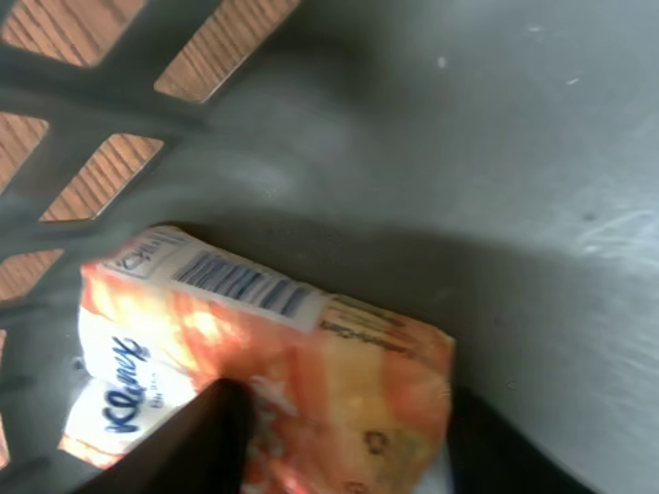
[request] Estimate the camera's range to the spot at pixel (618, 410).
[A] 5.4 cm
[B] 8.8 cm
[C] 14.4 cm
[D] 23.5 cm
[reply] B
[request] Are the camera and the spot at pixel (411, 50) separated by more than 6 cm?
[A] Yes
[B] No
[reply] A
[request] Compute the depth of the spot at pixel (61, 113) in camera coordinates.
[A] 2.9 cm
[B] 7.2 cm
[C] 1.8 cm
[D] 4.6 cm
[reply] B
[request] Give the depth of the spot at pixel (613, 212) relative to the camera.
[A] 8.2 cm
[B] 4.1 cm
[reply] A
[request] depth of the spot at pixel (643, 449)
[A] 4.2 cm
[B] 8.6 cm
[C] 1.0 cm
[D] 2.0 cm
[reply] B
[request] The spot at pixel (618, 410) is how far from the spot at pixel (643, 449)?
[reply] 0.8 cm
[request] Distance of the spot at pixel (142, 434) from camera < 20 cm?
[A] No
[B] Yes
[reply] B
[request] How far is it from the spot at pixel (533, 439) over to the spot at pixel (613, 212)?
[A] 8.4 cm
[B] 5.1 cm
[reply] B
